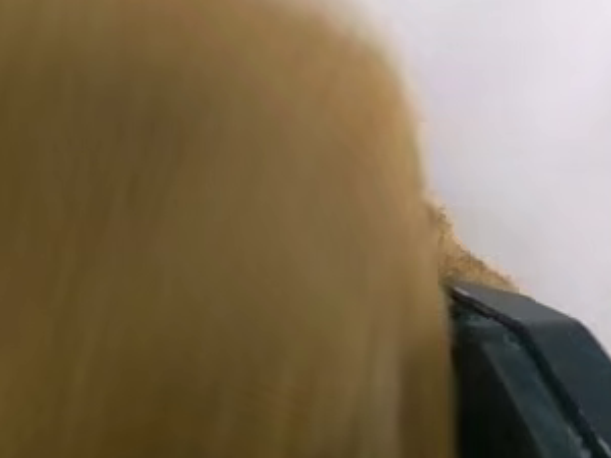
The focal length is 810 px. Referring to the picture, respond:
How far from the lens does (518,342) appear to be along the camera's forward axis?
7.7 centimetres

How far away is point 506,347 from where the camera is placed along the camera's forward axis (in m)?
0.08

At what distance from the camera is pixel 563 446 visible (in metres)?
0.07

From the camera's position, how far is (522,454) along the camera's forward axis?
0.07m
